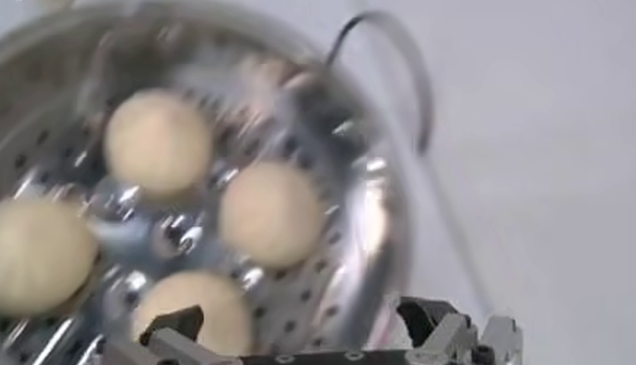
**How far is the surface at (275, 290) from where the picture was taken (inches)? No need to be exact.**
The z-distance from the camera to the surface at (275, 290) is 14 inches.

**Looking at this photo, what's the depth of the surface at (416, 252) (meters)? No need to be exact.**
Seen from the camera, the surface at (416, 252) lies at a depth of 0.55 meters.

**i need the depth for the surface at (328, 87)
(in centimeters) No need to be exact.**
From the viewpoint of this photo, the surface at (328, 87) is 35 centimeters away.

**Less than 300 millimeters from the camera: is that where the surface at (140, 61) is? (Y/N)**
N

